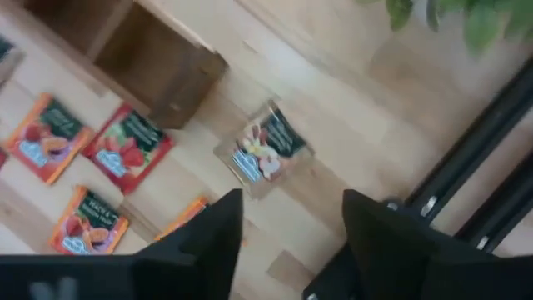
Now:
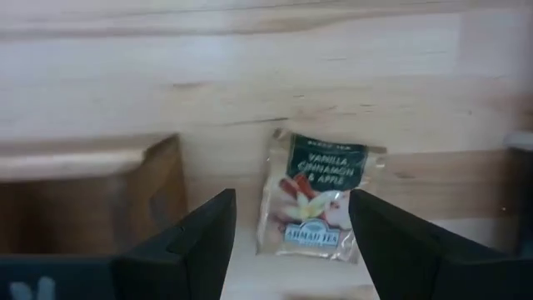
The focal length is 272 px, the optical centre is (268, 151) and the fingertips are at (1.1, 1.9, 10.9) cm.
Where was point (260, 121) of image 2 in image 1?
[268, 90]
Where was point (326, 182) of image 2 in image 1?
[275, 143]
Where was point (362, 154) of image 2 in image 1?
[300, 145]
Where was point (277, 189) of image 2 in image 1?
[249, 128]
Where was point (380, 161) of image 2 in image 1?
[307, 156]
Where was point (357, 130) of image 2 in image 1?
[308, 131]
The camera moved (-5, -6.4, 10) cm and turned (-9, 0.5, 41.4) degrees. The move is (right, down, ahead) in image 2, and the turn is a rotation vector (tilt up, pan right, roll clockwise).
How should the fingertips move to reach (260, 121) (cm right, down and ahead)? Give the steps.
In image 1: (268, 90)
Lens distortion: small
Without the rotation = (268, 90) rotated by (9, -0.5, -41.4) degrees = (208, 64)
Parallax in y = 64 - 121 = -57 px
Pixels from centre = 64 - 151 = -87 px
Depth = (focal length * move down - pixels from centre * move ahead) / parallax = (272 * (-6.4) - (-87) * 10) / (-57) = (-1740.8 - (-870)) / (-57) = -870.8 / (-57) = 15.3 cm
Right of the camera = (x - centre x) * depth / focal length = (260 - 268) * 15.3 / 272 = -0.5 cm
Down from the camera = (y - centre y) * depth / focal length = (121 - 151) * 15.3 / 272 = -1.7 cm
From the fingertips = (right, down, depth) - fingertips = (-0.5, -1.7, 15.3) - (1.1, 1.9, 10.9) = (-1.6, -3.6, 4.4) cm
Between the fingers? no
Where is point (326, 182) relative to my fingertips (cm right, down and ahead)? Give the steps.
In image 1: (275, 143)
Lens distortion: small
Without the rotation = (275, 143) rotated by (9, -0.5, -41.4) degrees = (251, 102)
Parallax in y = 102 - 182 = -80 px
Pixels from centre = 102 - 151 = -49 px
Depth = (focal length * move down - pixels from centre * move ahead) / parallax = (272 * (-6.4) - (-49) * 10) / (-80) = (-1740.8 - (-490)) / (-80) = -1250.8 / (-80) = 15.6 cm
Right of the camera = (x - centre x) * depth / focal length = (326 - 268) * 15.6 / 272 = 3.3 cm
Down from the camera = (y - centre y) * depth / focal length = (182 - 151) * 15.6 / 272 = 1.8 cm
From the fingertips = (right, down, depth) - fingertips = (3.3, 1.8, 15.6) - (1.1, 1.9, 10.9) = (2.2, -0.1, 4.7) cm
Between the fingers? no
